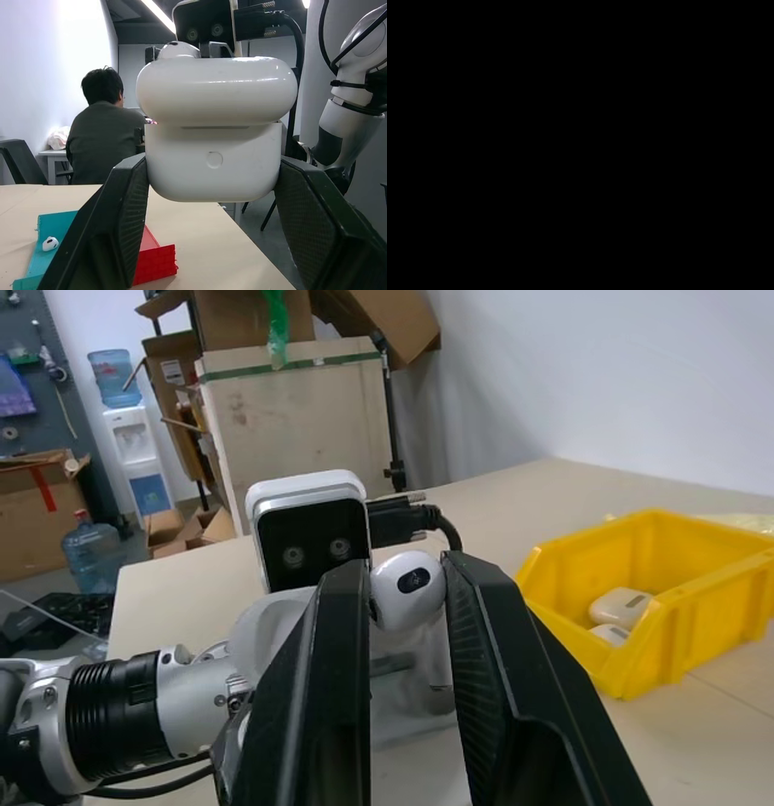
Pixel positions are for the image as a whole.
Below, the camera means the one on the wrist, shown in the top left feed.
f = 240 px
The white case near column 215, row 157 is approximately 4.7 cm in width.
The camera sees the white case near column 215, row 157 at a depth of 8.5 cm.
